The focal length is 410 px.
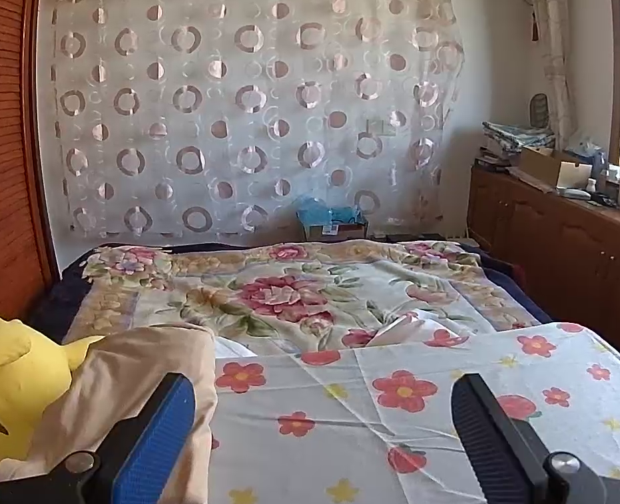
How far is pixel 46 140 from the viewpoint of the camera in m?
1.83

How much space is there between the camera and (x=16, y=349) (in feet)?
1.51

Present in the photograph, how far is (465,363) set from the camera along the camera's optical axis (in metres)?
0.44

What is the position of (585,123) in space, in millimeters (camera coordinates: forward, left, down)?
(1752, -1454, -709)

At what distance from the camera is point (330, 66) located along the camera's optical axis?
6.456 ft

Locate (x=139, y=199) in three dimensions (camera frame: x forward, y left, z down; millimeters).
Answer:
(2026, 897, -284)

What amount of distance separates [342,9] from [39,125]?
1.71 m

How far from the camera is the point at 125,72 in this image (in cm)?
180.0

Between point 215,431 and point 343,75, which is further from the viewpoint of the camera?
point 343,75

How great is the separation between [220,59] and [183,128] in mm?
397

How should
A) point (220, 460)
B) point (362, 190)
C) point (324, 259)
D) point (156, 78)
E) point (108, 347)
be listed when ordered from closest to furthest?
point (220, 460), point (108, 347), point (324, 259), point (156, 78), point (362, 190)

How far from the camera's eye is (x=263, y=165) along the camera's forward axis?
2.09 m

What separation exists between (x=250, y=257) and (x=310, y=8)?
4.433 feet

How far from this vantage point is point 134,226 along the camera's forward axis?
81.30 inches

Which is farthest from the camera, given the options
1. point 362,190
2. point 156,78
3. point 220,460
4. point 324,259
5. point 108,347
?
point 362,190

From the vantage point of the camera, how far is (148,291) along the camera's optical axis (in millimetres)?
1164

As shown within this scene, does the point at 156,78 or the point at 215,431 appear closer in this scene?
the point at 215,431

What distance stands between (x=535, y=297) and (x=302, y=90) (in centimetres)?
154.3

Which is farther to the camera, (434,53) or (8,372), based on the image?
(434,53)

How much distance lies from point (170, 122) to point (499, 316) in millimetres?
1732

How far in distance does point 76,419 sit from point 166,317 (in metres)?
0.72

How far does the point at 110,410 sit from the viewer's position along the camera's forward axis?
13.59 inches

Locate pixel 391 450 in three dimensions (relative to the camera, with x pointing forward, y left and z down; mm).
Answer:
(324, -70, 172)
